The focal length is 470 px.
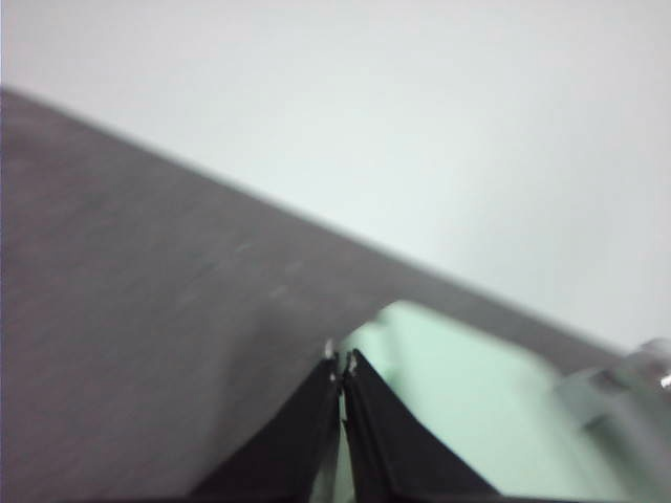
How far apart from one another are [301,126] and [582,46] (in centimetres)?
41.3

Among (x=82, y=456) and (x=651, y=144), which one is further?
(x=651, y=144)

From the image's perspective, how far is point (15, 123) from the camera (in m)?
0.553

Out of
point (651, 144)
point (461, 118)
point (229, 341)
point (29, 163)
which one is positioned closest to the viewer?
point (229, 341)

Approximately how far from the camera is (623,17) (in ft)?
2.187

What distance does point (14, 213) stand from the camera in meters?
0.402

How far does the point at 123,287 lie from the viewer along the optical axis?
0.384 m

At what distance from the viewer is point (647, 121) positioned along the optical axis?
2.398 feet

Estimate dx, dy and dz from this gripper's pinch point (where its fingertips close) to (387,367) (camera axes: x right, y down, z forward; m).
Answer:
(0.028, 0.045, 0.185)

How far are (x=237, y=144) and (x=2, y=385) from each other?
479mm

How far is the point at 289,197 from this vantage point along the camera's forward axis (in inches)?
28.49

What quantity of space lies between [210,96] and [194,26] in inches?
3.41

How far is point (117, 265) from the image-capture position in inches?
16.02

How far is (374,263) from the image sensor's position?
71.8cm

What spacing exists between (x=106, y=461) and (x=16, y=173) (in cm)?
33.8

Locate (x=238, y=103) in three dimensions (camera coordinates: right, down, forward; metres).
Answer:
(-0.144, -0.206, 0.658)

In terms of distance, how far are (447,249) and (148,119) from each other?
1.615 feet

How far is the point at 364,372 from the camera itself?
0.105 m

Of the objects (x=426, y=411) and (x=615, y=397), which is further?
(x=615, y=397)

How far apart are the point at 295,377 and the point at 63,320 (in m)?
0.173

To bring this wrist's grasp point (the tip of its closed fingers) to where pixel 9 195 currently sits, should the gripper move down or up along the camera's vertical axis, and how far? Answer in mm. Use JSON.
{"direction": "up", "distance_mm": 80}

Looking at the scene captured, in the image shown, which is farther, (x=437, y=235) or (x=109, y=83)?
(x=437, y=235)

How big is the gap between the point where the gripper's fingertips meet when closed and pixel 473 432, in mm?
183

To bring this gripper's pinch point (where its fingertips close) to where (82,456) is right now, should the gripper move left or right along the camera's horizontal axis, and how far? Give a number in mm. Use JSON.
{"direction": "left", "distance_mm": 137}

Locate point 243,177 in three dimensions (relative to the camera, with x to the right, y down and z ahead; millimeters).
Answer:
(-147, -110, 703)

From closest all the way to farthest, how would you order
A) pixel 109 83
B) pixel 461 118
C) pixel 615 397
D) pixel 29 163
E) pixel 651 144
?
pixel 615 397, pixel 29 163, pixel 109 83, pixel 461 118, pixel 651 144

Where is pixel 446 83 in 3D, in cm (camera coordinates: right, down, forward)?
(14.6, -24.0, 67.7)
